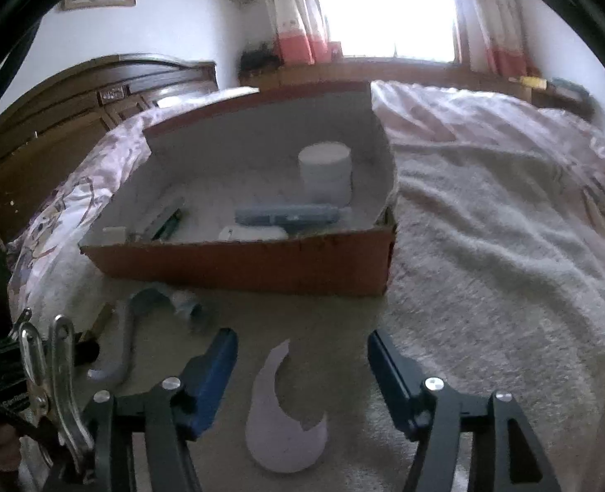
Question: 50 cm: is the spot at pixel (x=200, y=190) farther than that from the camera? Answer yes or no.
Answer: no

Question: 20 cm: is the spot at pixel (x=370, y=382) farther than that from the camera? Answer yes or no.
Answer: no

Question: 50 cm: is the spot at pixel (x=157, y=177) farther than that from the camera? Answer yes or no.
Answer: no

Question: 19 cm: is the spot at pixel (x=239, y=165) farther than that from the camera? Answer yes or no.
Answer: yes

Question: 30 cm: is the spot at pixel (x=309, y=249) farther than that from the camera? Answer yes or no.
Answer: no

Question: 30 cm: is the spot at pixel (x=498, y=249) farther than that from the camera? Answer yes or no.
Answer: no

